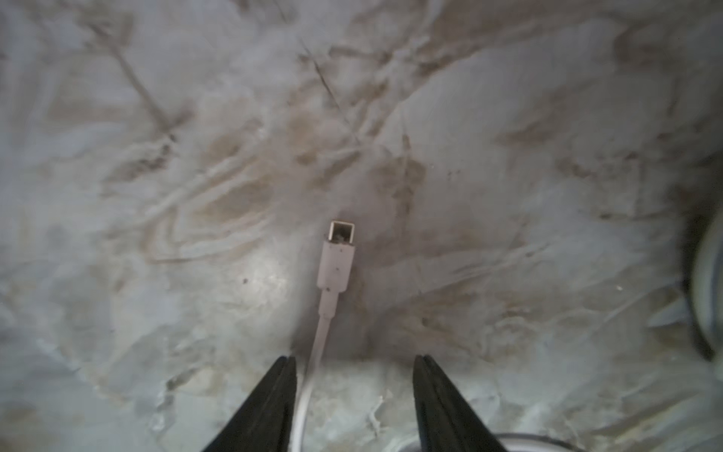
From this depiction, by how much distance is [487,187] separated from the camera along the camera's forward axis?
8.4 cm

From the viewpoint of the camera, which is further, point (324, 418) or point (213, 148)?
point (324, 418)

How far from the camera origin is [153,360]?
99 mm

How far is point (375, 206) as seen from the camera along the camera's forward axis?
0.086m

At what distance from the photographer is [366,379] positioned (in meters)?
0.101

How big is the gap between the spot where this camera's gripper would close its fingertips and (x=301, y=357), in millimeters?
23

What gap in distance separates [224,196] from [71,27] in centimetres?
6.1

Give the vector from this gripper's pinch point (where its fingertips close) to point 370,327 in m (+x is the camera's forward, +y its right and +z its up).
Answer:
(0.001, 0.005, 0.014)

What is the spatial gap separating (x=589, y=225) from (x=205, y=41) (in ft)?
0.448

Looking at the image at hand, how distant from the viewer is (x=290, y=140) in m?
0.081

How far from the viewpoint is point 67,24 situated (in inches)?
2.90

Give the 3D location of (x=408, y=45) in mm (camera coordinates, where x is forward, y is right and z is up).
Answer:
(75, 15, 50)

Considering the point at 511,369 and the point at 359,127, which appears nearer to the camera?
the point at 359,127

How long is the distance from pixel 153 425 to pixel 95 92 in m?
0.120

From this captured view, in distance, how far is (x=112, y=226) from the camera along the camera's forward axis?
0.286 feet

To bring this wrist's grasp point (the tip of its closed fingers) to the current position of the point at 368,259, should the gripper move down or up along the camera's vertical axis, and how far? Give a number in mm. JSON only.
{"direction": "up", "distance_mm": 39}

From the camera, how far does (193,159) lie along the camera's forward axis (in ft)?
0.270

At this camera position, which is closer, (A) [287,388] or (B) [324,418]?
(A) [287,388]

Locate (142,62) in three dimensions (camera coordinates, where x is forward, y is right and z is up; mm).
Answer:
(76, -64, 45)

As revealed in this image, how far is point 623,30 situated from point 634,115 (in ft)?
0.079

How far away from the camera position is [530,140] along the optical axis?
0.267 feet

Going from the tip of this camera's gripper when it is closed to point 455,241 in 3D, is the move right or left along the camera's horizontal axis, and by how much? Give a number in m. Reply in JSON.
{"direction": "right", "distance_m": 0.034}

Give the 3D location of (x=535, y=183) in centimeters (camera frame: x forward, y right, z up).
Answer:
(8.4, 6.0, 1.3)

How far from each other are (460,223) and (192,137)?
0.092m

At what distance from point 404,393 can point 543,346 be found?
57mm
